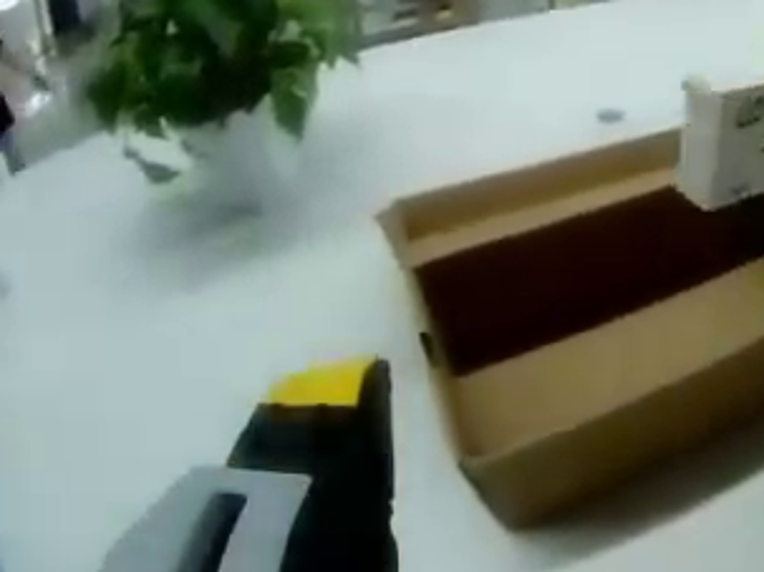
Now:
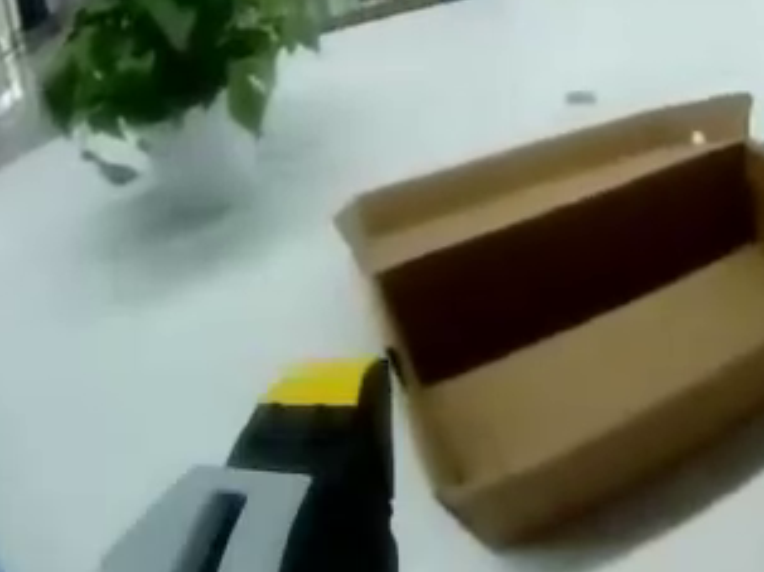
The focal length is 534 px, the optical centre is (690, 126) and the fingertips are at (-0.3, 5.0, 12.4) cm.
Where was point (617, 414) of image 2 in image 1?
[637, 404]
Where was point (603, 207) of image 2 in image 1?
[629, 215]
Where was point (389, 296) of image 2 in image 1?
[425, 288]
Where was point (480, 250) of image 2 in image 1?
[512, 249]
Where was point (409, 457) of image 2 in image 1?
[432, 438]
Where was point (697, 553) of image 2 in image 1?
[707, 536]
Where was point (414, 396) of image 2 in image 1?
[444, 380]
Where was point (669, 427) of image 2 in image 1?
[684, 409]
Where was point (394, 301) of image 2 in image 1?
[430, 293]
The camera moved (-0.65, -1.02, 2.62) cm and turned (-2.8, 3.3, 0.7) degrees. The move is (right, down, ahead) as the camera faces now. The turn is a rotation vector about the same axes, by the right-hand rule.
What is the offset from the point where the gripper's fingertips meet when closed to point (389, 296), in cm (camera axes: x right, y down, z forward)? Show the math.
Same point in image 1: (425, 288)
Lens distortion: too large to triangulate
Depth by eye ≈ 27.2 cm
Right of the camera ≈ -18.1 cm
Down from the camera ≈ 10.2 cm
Offset = (right, down, depth) − fingertips = (-18.1, 10.2, 27.2) − (-0.3, 5.0, 12.4) = (-17.8, 5.2, 14.8) cm
Would closing now pinch that exact spot? no
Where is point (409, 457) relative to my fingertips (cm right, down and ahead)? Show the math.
Same point in image 1: (432, 438)
Lens distortion: too large to triangulate
Depth by eye ≈ 24.4 cm
Right of the camera ≈ -17.1 cm
Down from the camera ≈ 20.1 cm
Offset = (right, down, depth) − fingertips = (-17.1, 20.1, 24.4) − (-0.3, 5.0, 12.4) = (-16.8, 15.1, 12.0) cm
Would closing now pinch that exact spot? no
